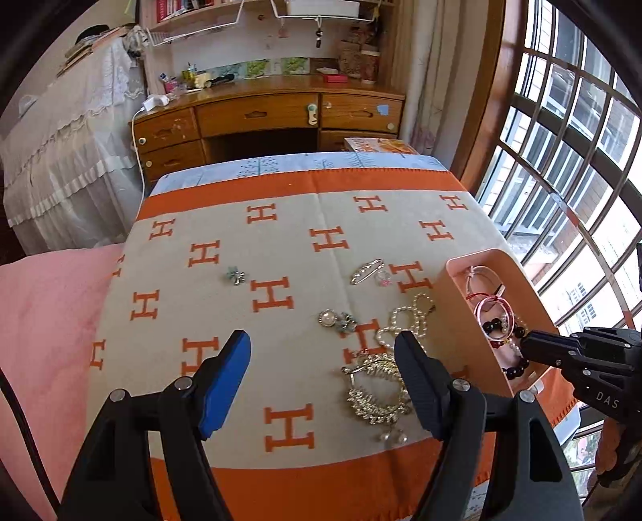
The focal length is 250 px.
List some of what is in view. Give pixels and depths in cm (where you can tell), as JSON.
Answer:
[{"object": "silver clip", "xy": [366, 271], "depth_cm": 30.5}, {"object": "H-patterned blanket", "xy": [201, 305], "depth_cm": 26.9}, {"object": "long pearl necklace", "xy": [405, 321]}, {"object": "round brooch", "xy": [328, 319], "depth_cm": 26.4}]

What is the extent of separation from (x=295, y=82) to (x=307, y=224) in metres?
0.91

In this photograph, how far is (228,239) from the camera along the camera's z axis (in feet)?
1.09

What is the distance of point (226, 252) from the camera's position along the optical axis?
12.56 inches

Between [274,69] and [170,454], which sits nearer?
[170,454]

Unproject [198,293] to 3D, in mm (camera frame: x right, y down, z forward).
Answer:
(-149, 27, 278)

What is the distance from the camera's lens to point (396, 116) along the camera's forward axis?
0.83m

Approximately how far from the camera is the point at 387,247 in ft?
1.08

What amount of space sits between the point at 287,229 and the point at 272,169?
185 millimetres

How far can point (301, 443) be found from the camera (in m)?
0.18

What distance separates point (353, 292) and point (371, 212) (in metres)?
0.15

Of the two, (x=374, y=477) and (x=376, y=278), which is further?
(x=376, y=278)

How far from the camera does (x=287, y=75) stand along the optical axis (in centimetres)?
100.5

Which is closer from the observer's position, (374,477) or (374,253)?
(374,477)

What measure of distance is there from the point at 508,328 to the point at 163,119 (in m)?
1.22

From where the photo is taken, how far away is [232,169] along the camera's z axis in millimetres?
458

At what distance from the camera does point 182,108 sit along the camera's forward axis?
713mm

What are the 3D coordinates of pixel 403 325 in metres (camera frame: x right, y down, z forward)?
(0.094, 0.060, 0.260)
